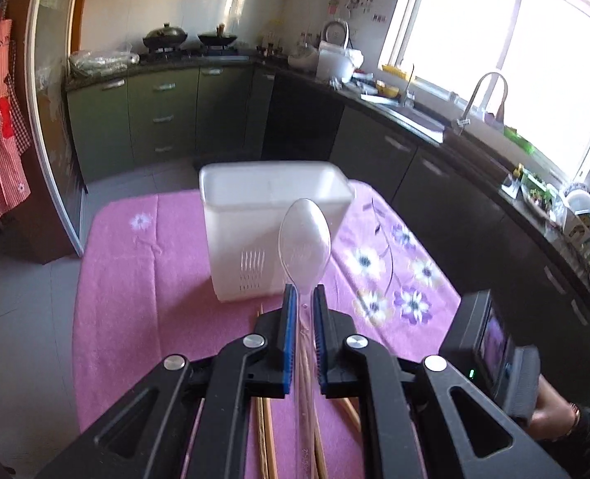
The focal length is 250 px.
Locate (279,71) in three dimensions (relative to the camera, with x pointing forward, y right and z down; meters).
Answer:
(1.265, -0.099, -0.998)

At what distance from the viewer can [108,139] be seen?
119.0 cm

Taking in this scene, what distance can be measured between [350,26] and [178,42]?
1.194 m

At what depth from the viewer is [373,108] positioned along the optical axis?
0.899m

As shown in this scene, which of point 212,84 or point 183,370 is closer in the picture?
point 183,370

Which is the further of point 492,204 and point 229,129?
point 229,129

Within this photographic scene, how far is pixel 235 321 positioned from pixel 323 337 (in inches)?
8.99

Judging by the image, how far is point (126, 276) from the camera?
291mm

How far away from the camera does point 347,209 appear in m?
0.243

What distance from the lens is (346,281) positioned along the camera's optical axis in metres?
0.365

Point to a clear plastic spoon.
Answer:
(305, 241)

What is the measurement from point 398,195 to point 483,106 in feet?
2.721

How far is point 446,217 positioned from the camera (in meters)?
0.804

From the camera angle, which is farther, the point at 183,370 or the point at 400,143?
the point at 400,143

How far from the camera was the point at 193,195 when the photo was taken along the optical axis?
433 millimetres

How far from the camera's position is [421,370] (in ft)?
0.210

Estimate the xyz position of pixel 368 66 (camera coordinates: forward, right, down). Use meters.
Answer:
(1.354, 0.482, -1.153)

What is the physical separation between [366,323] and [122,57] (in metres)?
1.795
